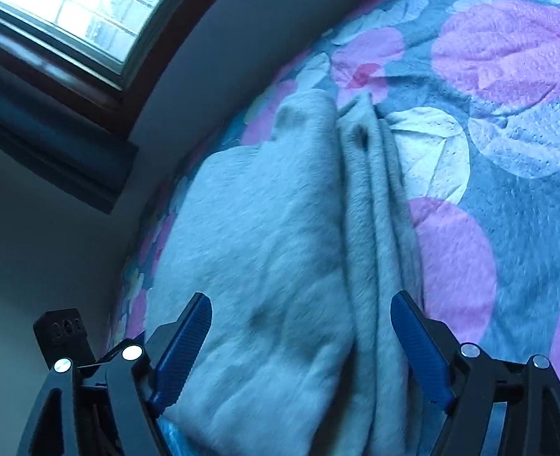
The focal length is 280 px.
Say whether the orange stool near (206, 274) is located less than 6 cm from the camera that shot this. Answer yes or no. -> This image doesn't seem to have an orange stool in it.
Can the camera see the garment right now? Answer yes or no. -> Yes
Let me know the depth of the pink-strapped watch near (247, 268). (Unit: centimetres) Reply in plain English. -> I'd need a view that shows the pink-strapped watch, and this one doesn't.
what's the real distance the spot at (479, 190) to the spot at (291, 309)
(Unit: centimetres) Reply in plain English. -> Somewhere around 12.7 cm.
